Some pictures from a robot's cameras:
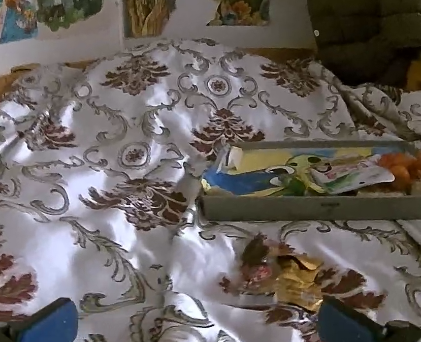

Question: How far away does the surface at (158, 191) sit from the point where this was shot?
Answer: 21.0 inches

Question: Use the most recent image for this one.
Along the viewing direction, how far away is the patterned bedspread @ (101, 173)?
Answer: 23.3 inches

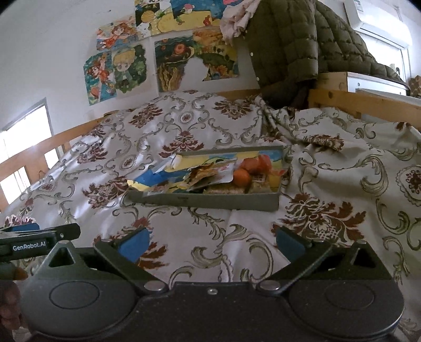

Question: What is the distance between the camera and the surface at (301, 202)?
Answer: 13.4 inches

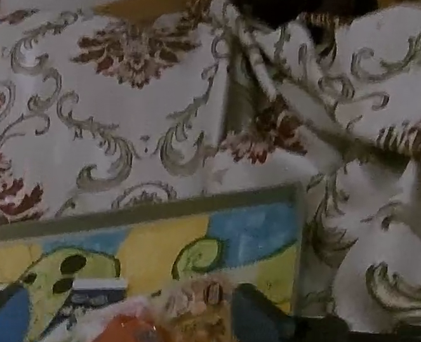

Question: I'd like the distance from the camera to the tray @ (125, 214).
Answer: 14.6 inches

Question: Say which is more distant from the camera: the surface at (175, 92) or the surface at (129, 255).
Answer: The surface at (175, 92)

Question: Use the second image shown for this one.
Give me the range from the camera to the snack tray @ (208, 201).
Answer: 14.5 inches

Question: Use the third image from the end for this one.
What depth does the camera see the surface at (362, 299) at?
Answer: 12.8 inches

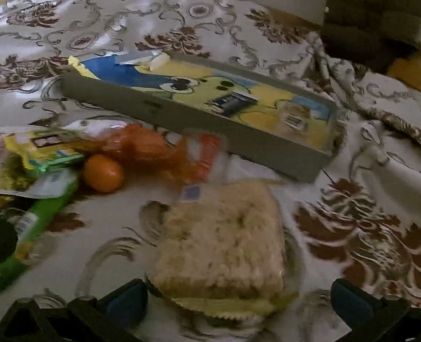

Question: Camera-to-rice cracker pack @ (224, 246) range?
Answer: 5.5 inches

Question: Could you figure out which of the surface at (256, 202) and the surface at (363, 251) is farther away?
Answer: The surface at (363, 251)

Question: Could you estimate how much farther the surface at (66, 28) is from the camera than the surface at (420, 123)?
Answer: 6.0 inches

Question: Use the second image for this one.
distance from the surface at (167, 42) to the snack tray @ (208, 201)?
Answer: 46.1 inches

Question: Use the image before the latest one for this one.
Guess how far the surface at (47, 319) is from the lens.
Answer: 12.2 inches

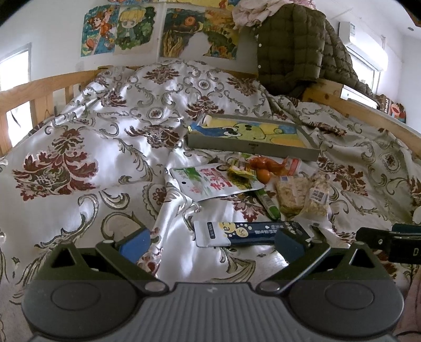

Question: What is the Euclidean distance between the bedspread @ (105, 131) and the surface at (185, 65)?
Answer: 26.1 inches

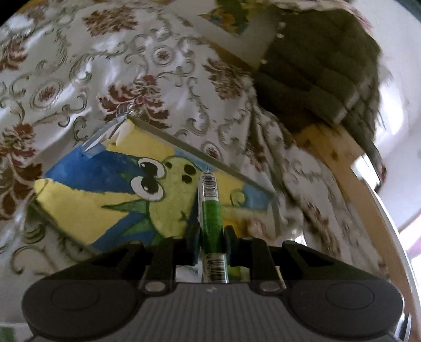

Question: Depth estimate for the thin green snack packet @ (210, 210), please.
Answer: 5.6 inches

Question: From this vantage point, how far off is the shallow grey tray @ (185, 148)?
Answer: 14.6 inches

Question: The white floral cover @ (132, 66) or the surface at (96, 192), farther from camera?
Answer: The white floral cover @ (132, 66)

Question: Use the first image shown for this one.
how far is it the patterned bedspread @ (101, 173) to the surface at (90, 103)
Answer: 10.2 inches

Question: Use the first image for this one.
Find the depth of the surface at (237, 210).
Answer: 19.1 inches

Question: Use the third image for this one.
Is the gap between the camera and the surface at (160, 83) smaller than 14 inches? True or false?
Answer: False

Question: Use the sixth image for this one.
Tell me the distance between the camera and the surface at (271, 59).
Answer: 25.0 inches

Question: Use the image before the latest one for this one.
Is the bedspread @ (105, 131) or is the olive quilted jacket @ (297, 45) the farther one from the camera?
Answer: The olive quilted jacket

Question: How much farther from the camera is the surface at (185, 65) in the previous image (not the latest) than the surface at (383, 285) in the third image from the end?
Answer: 26.1 inches

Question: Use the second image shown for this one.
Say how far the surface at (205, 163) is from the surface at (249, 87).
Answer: 33.2 inches

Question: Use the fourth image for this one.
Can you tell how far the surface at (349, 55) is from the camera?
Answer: 28.2 inches

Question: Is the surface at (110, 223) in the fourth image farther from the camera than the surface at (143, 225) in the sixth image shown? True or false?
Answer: False

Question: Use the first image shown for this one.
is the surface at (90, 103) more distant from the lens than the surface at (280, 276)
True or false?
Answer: True

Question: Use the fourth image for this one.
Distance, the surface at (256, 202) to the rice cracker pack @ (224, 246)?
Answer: 1.6 inches

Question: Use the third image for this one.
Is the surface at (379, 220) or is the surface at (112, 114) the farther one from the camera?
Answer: The surface at (112, 114)

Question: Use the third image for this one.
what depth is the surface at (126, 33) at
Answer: 24.9 inches

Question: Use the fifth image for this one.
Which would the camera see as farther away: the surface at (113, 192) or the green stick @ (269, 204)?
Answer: The green stick @ (269, 204)

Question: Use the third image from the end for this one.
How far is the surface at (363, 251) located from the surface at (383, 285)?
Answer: 1.3 inches

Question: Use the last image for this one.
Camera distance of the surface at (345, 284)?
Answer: 2.0 inches

